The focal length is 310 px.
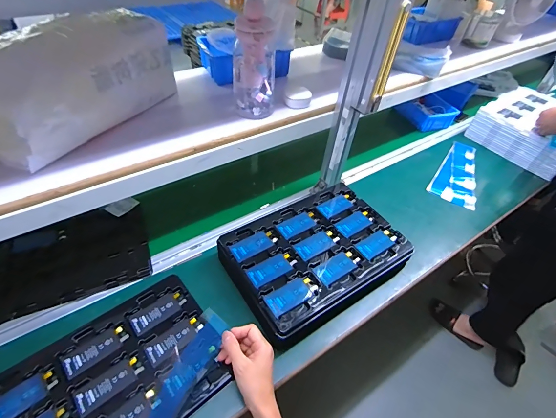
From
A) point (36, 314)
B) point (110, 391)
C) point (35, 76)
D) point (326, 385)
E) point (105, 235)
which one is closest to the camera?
point (35, 76)

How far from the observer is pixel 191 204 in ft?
2.592

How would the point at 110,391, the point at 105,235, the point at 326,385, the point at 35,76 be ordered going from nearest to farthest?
the point at 35,76 → the point at 110,391 → the point at 105,235 → the point at 326,385

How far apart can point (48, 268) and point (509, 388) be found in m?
1.508

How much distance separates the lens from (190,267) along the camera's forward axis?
0.617 m

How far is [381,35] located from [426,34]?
555mm

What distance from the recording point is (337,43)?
82.1 cm

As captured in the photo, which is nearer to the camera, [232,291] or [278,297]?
[278,297]

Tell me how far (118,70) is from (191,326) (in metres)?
0.451

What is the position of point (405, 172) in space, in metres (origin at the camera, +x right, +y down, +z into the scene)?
(0.361, -0.103, 0.868)

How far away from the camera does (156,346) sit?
20.04 inches

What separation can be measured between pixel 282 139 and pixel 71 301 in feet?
1.645

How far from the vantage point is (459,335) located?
124.5cm

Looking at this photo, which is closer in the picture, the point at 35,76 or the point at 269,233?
the point at 35,76

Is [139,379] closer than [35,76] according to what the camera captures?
No

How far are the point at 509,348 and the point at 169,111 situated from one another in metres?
1.441

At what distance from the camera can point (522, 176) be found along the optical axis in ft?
3.027

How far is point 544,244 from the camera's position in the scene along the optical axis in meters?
0.860

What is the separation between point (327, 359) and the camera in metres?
1.110

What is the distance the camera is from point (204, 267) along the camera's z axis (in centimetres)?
62.0

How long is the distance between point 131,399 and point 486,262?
1469 millimetres

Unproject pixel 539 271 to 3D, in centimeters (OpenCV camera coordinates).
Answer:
(74.4, 17.7, 87.4)

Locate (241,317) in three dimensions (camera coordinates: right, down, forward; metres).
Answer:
(-0.065, 0.194, 0.549)
